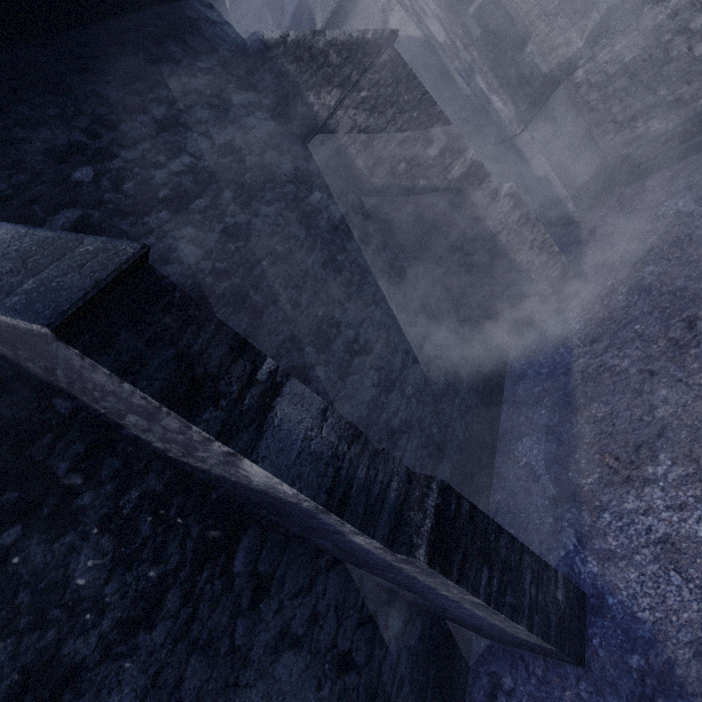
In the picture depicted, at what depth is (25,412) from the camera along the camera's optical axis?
2.42 meters

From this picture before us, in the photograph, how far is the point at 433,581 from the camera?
272 cm

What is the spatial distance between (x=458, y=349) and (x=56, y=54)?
562cm

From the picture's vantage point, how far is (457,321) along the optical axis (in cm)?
598

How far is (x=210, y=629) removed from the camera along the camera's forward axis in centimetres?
263

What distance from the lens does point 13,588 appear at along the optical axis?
213 centimetres

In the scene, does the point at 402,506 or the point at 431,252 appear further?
the point at 431,252

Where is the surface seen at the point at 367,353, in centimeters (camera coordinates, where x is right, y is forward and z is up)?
(20, 450, -3)

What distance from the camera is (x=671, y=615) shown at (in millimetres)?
3019

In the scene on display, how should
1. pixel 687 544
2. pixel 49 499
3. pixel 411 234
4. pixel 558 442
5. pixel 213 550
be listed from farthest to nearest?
pixel 411 234 > pixel 558 442 > pixel 687 544 > pixel 213 550 > pixel 49 499

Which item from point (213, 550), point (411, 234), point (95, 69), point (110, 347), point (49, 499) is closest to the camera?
point (110, 347)

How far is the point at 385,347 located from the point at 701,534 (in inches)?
137

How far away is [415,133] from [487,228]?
5.81ft

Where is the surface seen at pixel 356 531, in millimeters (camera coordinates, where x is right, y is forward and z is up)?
(39, 2436, -1212)

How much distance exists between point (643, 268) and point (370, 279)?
13.9 ft

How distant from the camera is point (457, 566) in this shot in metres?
2.62

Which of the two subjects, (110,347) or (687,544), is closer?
(110,347)

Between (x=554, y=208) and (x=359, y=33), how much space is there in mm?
5219

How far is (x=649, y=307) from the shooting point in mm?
5063

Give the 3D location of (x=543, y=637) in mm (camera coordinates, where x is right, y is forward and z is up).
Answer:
(1584, 2974, -2357)

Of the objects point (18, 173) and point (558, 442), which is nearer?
point (18, 173)

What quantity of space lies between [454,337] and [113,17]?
18.2 feet

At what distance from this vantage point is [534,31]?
21.5 ft
